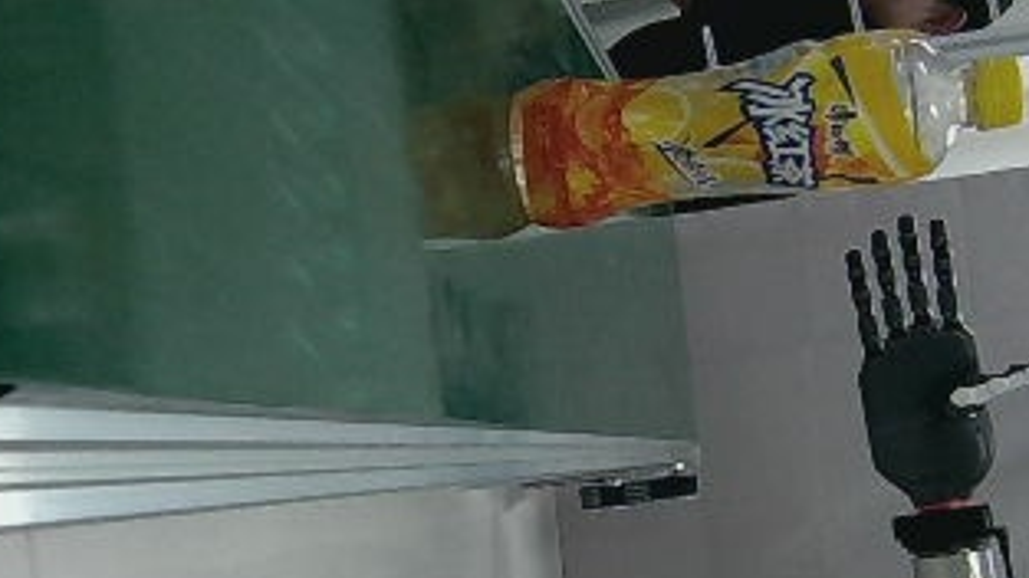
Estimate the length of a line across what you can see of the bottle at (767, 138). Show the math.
True span ≈ 5.4 cm
Opposite edges: (757, 60), (775, 190)
Span in pixels = √((775 - 757)² + (190 - 60)²) = 131 px
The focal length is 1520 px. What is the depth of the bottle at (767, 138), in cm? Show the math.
Depth = focal length · true span / span in pixels = 1520 · 5.4 / 131 = 62.7 cm
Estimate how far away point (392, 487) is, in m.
0.417
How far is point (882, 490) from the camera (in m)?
1.699
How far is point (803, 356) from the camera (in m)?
1.710
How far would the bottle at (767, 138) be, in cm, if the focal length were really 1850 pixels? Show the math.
Depth = focal length · true span / span in pixels = 1850 · 5.4 / 131 = 76.3 cm
